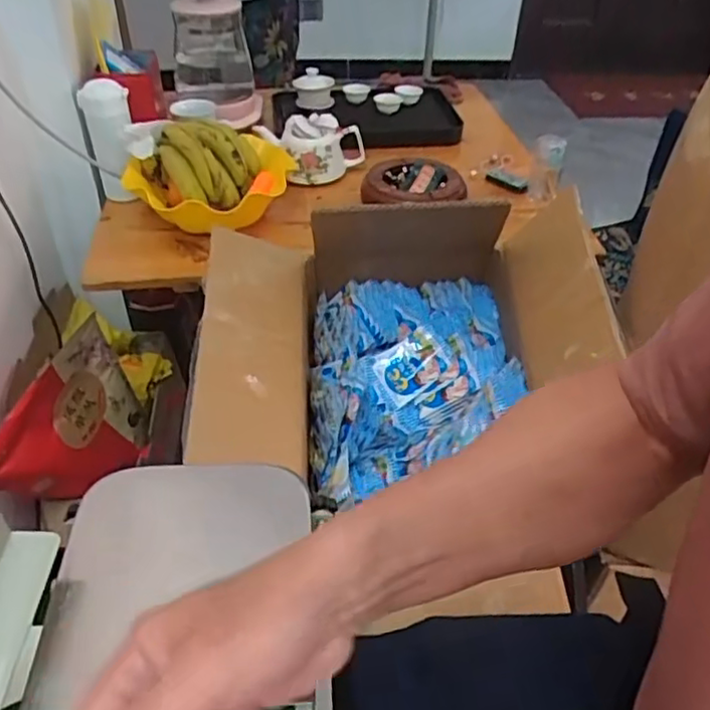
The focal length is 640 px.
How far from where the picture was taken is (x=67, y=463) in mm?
896

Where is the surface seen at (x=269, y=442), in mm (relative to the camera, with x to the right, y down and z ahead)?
(-96, 98, 720)

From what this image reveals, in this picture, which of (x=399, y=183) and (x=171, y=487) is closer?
(x=171, y=487)

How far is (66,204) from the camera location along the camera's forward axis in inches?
41.28

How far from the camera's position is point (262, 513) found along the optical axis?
458 mm

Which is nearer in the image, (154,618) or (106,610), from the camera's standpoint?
(154,618)

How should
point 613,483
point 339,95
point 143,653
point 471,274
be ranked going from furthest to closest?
1. point 339,95
2. point 471,274
3. point 613,483
4. point 143,653

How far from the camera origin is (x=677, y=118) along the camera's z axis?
1.513 metres

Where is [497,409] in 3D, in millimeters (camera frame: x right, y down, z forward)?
(168, 65, 758)

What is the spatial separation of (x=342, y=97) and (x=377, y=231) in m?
0.601

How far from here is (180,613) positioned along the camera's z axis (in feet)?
0.908

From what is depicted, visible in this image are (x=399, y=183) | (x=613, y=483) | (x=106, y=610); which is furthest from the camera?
(x=399, y=183)

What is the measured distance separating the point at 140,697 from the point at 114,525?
18.9 centimetres

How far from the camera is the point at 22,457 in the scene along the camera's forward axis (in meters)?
0.799

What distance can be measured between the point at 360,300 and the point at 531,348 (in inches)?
10.52

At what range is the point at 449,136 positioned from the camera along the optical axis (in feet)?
4.151

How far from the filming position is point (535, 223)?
0.827m

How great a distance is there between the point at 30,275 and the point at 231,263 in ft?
1.308

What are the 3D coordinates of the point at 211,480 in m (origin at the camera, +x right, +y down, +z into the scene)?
(-0.101, 0.089, 0.456)

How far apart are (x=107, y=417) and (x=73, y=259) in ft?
1.138

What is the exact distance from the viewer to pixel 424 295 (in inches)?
36.92

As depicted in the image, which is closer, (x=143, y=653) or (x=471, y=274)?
(x=143, y=653)

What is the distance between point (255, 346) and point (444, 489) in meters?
0.447
